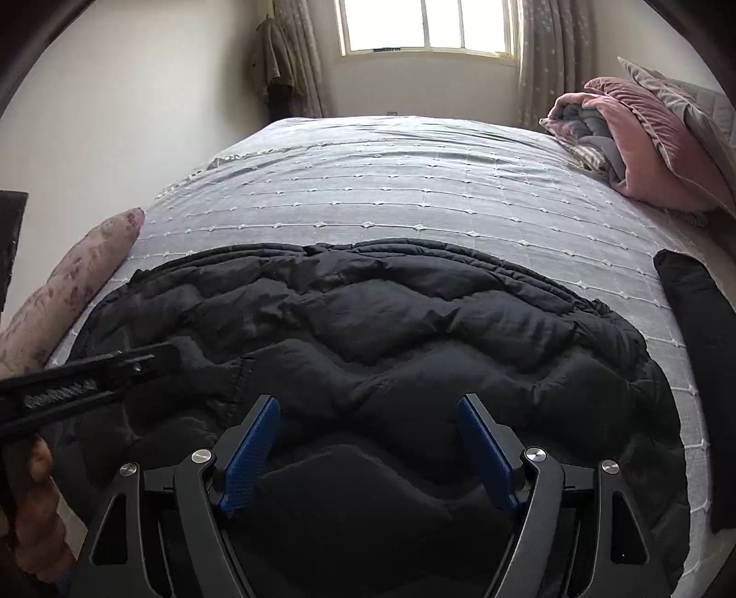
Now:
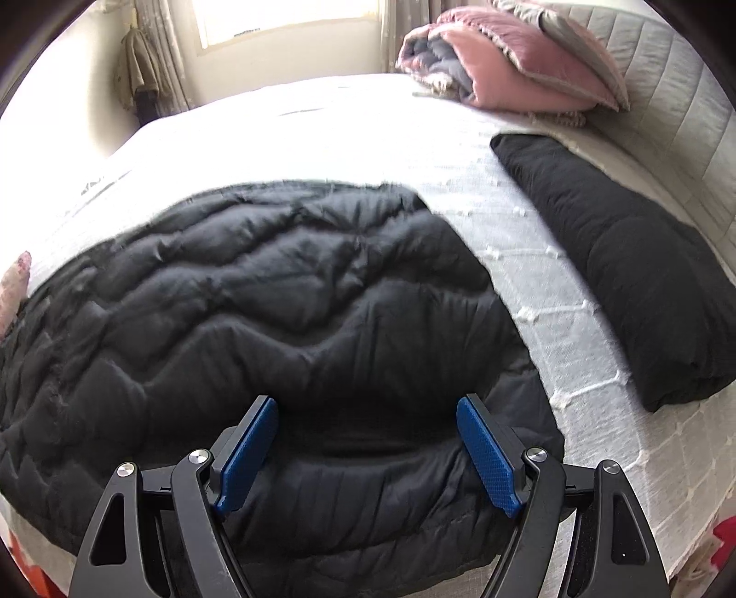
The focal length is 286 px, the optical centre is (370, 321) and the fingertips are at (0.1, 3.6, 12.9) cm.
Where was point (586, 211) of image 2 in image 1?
[724, 359]
